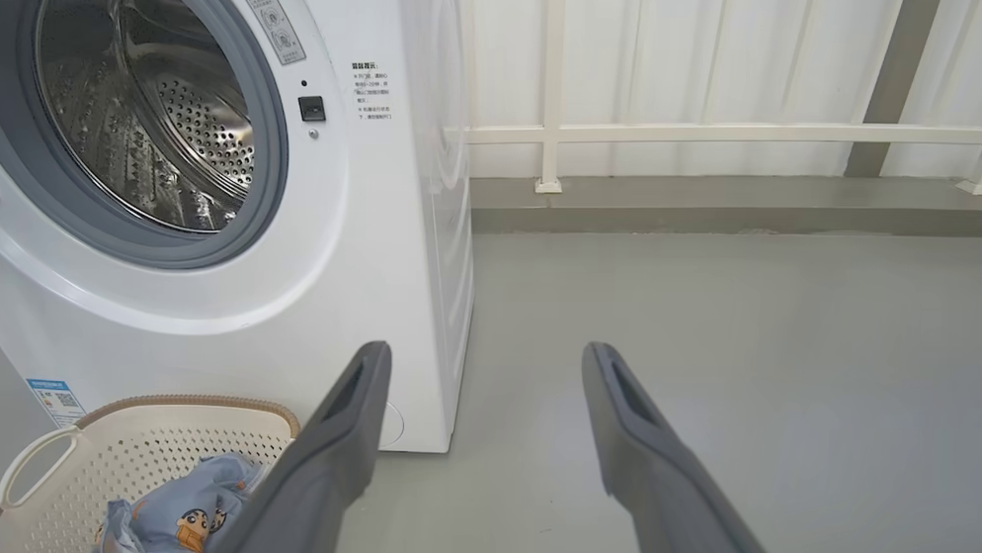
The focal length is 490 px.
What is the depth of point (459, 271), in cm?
72.1
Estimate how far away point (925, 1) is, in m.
1.015
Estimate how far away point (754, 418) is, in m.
0.676
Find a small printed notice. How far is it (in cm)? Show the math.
Position in the image: (372, 93)
Edges: (370, 62), (374, 120)
Size in the image = sqrt((374 - 370)^2 + (120 - 62)^2) = 58 px
Physical size ≈ 4.5 cm
Depth = focal length * physical size / size in the image = 490 * 4.5 / 58 = 38.0 cm
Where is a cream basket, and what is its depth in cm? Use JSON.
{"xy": [143, 439], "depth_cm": 60.2}
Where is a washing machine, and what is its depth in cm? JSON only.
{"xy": [152, 123], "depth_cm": 70.3}
